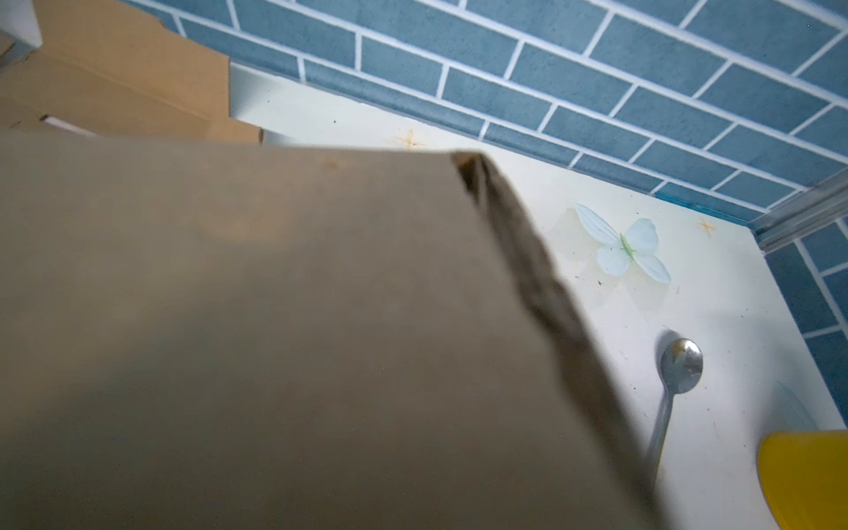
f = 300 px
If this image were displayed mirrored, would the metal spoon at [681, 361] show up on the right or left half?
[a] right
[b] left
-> b
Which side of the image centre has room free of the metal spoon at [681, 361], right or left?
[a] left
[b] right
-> a
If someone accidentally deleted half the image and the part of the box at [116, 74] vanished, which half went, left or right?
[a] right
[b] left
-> b
